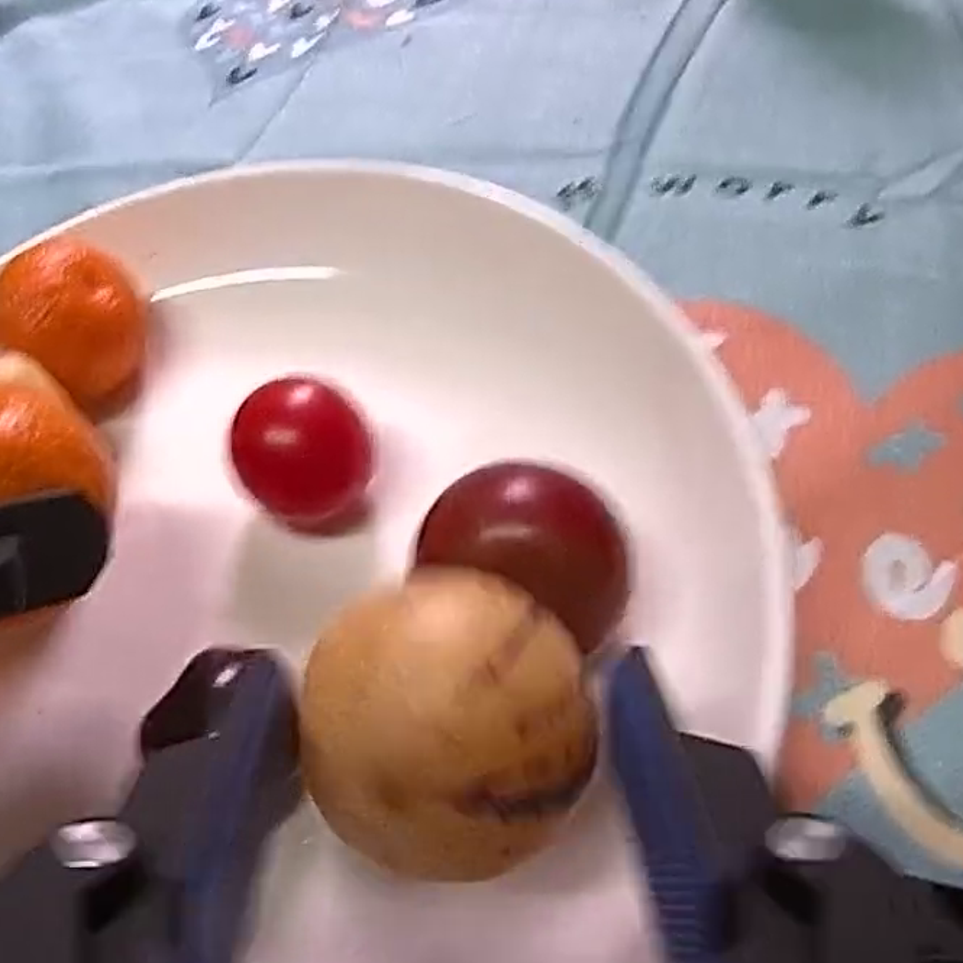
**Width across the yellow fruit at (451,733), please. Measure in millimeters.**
35 millimeters

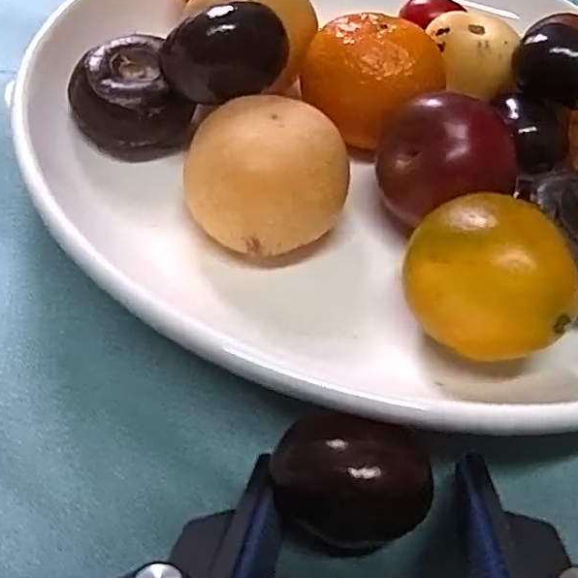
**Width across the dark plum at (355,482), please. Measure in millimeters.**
31 millimeters

